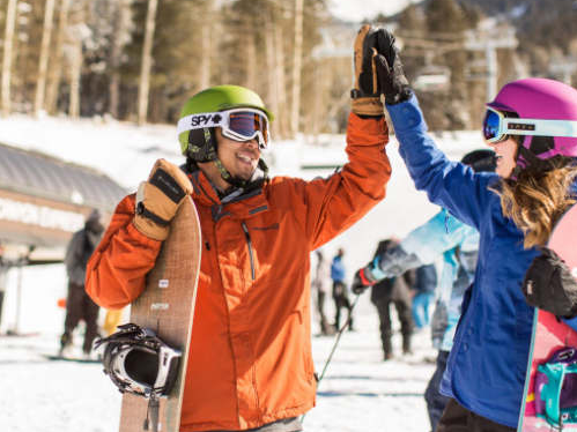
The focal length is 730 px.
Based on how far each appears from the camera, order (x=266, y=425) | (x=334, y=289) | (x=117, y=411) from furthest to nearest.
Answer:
(x=334, y=289) > (x=117, y=411) > (x=266, y=425)

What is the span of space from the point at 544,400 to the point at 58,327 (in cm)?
1474

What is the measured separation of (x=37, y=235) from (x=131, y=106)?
141 feet

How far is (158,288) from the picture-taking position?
228 centimetres

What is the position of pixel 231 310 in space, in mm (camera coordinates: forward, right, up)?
(2188, -170, -281)

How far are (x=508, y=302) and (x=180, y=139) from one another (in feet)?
3.89

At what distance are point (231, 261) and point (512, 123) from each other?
98cm

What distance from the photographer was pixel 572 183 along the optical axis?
224cm

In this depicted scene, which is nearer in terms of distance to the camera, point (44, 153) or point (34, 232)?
point (34, 232)

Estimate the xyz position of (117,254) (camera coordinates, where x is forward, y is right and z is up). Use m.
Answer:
(2.17, -0.51, -0.12)

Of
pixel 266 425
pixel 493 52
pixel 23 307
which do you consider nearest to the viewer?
pixel 266 425

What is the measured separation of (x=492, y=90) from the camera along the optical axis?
35608mm

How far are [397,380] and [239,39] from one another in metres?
36.4

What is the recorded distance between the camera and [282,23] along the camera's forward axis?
39189mm

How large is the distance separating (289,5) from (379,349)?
31957 mm

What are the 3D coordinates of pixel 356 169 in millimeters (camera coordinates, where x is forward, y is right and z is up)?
(2392, 218, 152)

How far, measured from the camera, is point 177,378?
2143 mm

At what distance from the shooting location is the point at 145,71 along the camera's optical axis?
1364 inches

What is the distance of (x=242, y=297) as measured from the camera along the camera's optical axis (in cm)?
221

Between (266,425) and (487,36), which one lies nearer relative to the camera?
(266,425)

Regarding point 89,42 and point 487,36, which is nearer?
point 487,36

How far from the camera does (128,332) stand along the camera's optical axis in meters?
2.21

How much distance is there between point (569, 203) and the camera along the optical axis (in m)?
2.18
